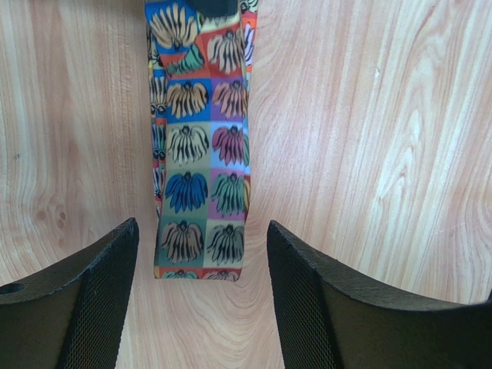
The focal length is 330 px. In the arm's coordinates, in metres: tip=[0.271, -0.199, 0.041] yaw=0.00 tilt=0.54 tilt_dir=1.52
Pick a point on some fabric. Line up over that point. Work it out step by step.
Fabric: pixel (200, 46)
Where the gripper would land: (202, 230)
Error right in the image ≈ -0.001 m
Error up in the image ≈ 0.076 m
Image right, in the arm's axes = (cos(yaw), sin(yaw)) = (cos(0.00), sin(0.00)) = (1.000, 0.000)
Image up, in the arm's axes = (-sin(yaw), cos(yaw)) = (0.000, 1.000)
Move = error right × image right + error up × image up = -0.001 × (1.000, 0.000) + 0.076 × (0.000, 1.000) = (-0.001, 0.076) m
Target = tip + move = (0.271, -0.199) + (-0.001, 0.076) = (0.270, -0.123) m
Length of the move = √((-0.001)² + 0.076²) = 0.076 m
Lined up before moving (within 0.02 m)? 0.076 ≥ 0.02, so no
